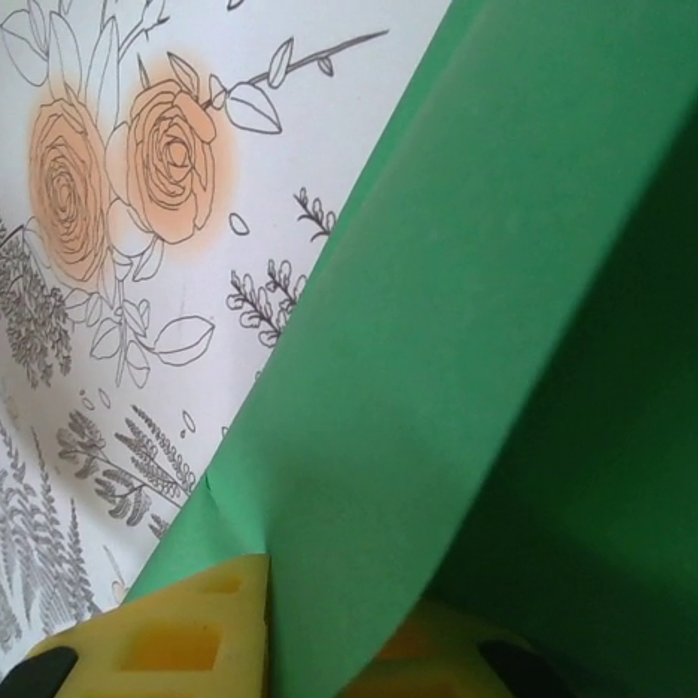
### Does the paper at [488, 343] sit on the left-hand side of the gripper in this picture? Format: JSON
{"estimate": false}

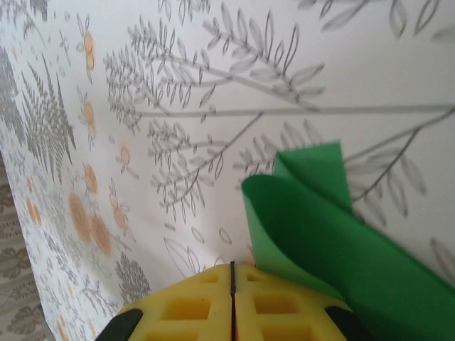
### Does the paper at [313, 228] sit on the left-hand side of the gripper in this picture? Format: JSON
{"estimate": false}

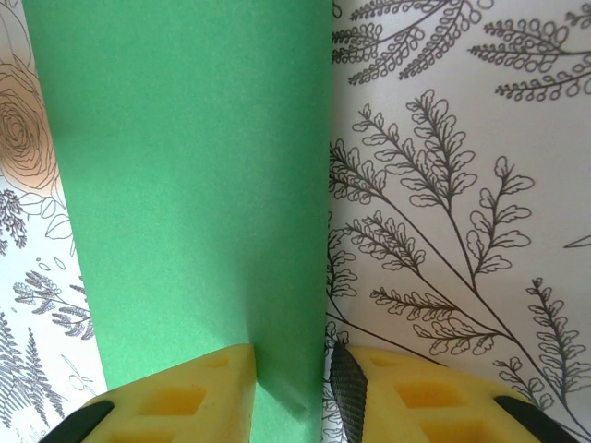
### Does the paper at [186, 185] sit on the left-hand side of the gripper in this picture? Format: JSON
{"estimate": true}

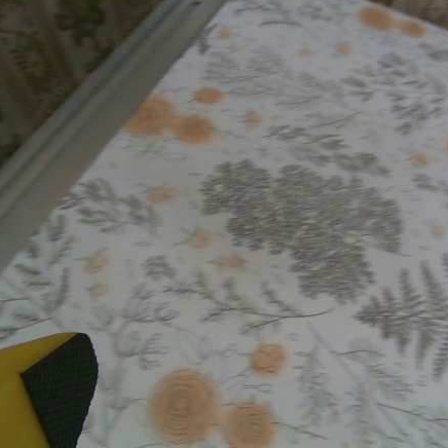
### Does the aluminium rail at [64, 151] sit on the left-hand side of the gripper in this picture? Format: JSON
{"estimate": true}

